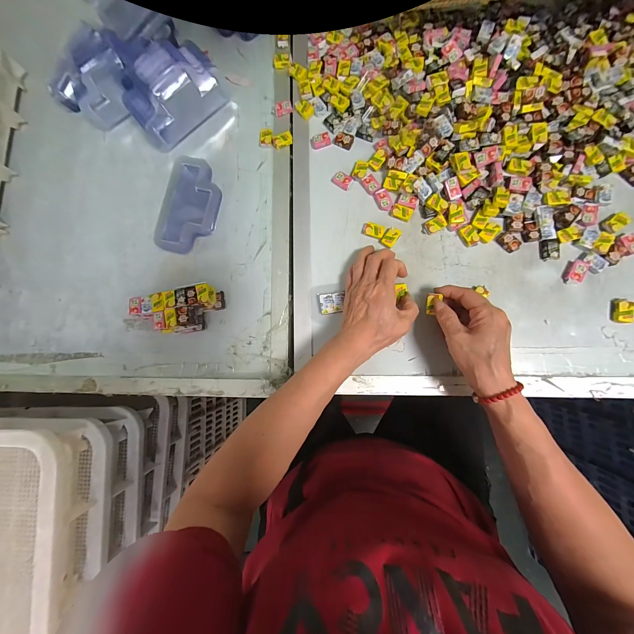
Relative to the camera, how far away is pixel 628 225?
0.338 meters

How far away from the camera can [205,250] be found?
0.407 metres

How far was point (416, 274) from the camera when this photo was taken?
0.360m

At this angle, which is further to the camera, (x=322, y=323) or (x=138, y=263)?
(x=138, y=263)

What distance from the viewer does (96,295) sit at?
424 mm

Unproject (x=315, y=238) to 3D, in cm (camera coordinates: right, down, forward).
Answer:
(-0.2, -11.2, 38.6)

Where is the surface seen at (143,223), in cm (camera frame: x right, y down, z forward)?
(-27.6, -14.8, 42.9)

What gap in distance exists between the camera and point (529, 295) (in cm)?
34.2

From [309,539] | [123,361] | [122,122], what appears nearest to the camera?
[309,539]

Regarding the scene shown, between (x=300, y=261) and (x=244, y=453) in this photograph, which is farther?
(x=300, y=261)

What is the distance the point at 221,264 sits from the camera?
0.398 m

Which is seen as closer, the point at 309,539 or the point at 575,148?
the point at 309,539

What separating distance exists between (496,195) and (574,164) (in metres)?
0.101

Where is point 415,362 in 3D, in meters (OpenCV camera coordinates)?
(0.127, 0.059, 0.348)

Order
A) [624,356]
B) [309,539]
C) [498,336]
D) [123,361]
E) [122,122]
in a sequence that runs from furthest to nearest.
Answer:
1. [122,122]
2. [123,361]
3. [624,356]
4. [498,336]
5. [309,539]

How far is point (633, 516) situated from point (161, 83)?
1174 millimetres

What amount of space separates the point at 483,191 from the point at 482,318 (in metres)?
0.183

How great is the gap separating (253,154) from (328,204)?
148 mm

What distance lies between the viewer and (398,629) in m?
0.170

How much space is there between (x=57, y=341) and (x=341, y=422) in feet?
1.650

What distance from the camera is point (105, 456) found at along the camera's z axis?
393 millimetres

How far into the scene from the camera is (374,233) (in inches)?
14.54

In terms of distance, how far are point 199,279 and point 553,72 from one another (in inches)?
21.26
